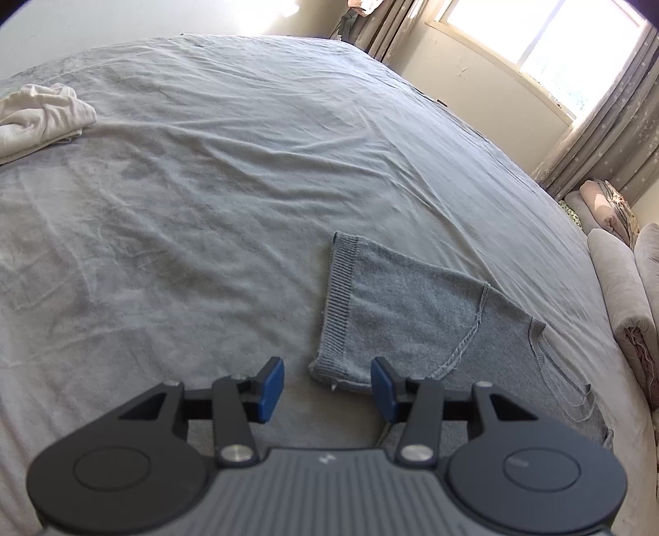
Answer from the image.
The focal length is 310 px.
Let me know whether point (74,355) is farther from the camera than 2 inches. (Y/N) Y
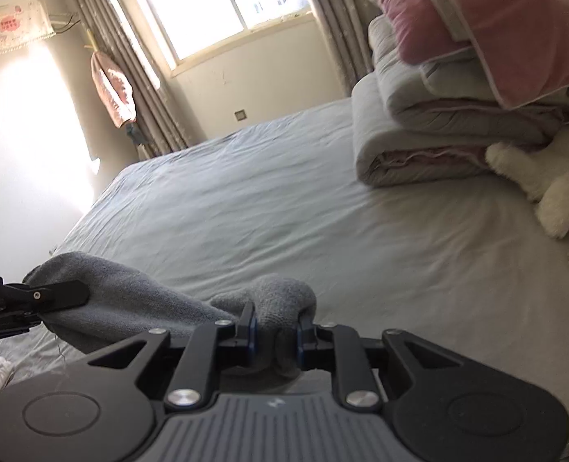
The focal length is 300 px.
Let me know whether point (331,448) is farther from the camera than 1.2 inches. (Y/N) Y
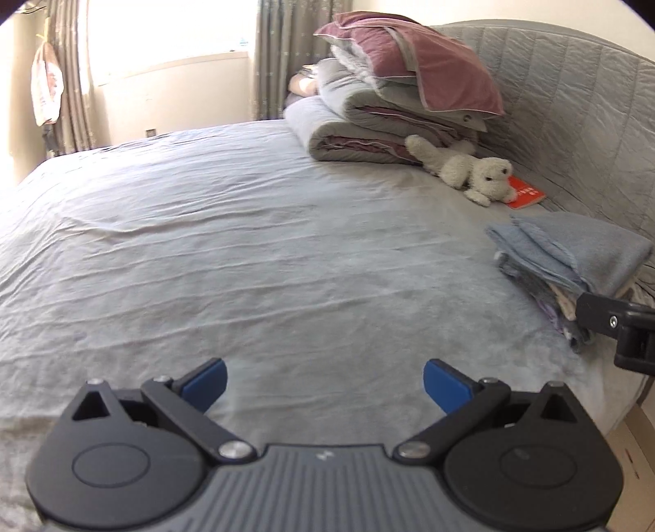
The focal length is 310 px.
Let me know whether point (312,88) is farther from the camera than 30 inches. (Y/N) Y
